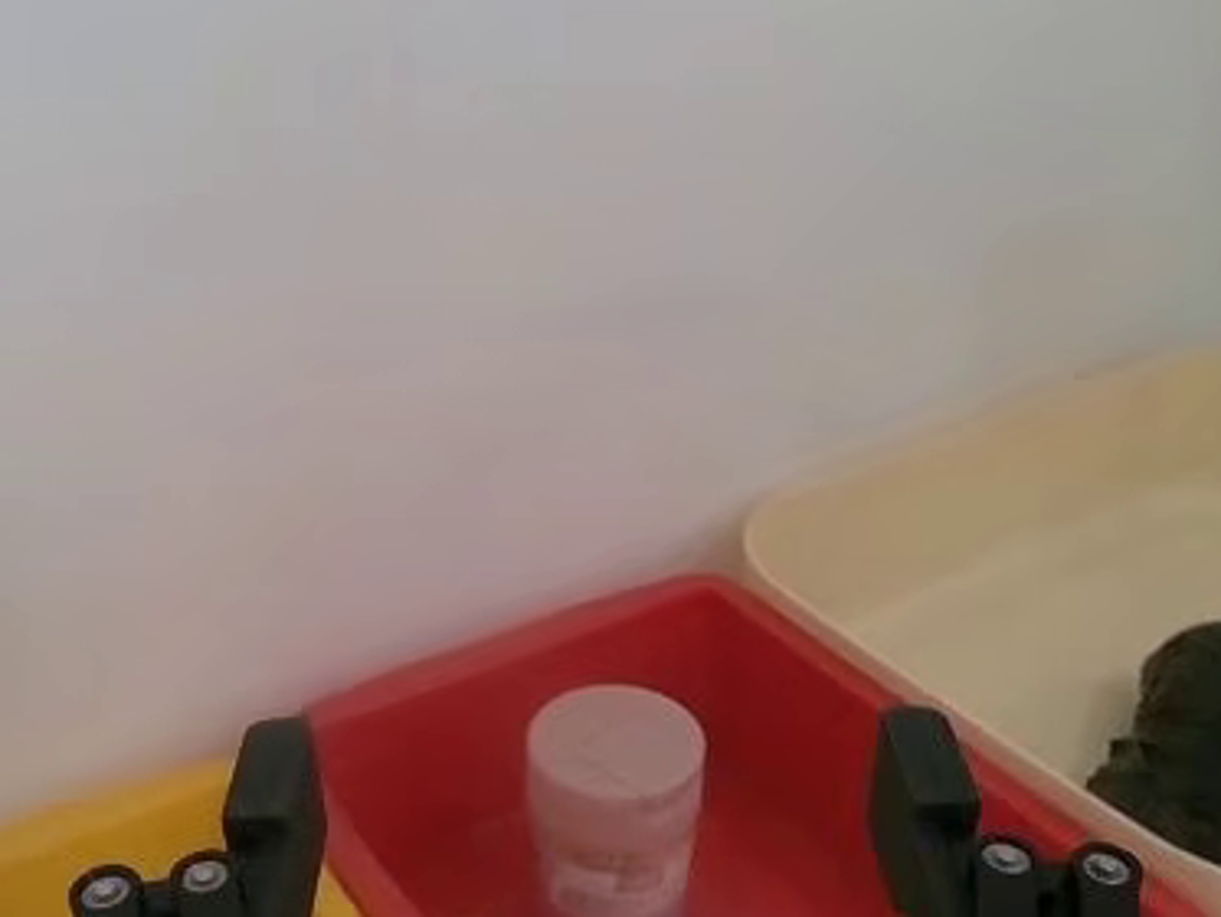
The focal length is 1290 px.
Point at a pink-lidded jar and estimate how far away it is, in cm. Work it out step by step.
Location: (617, 754)
Edge pixels: (535, 836), (692, 836)
Apparent size = 692 - 535 = 157 px
True size ≈ 4.4 cm
Depth = focal length * true size / apparent size = 1290 * 4.4 / 157 = 36.2 cm
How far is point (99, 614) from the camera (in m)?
0.345
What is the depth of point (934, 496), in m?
0.554
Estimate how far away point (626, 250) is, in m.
0.404
